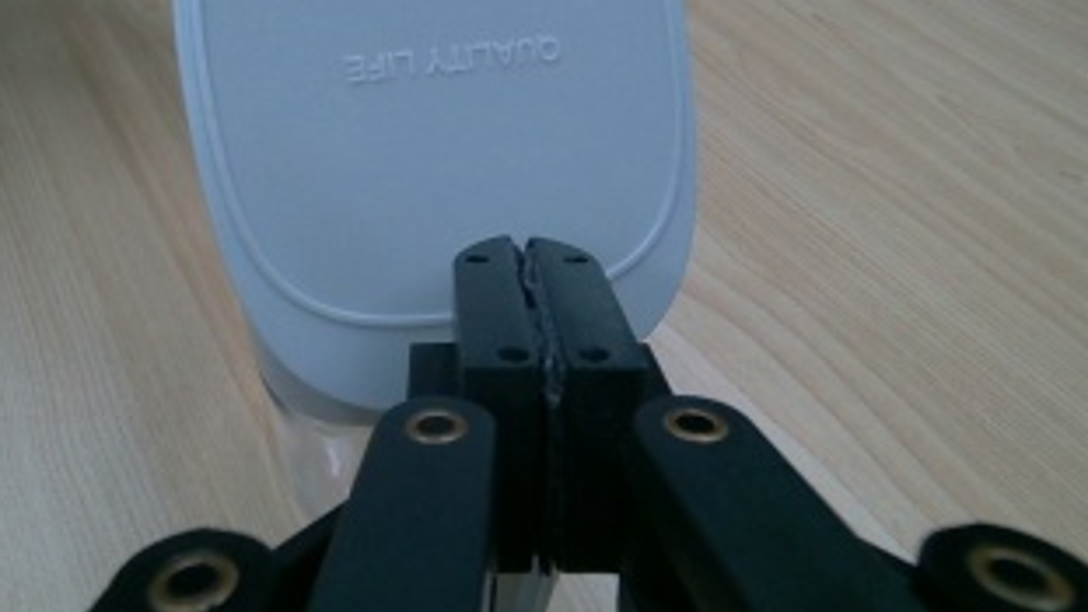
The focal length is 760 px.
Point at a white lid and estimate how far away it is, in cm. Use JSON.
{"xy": [428, 26], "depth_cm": 10.5}
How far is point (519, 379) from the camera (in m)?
0.080
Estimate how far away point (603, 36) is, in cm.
11.4
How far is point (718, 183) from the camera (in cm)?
30.0
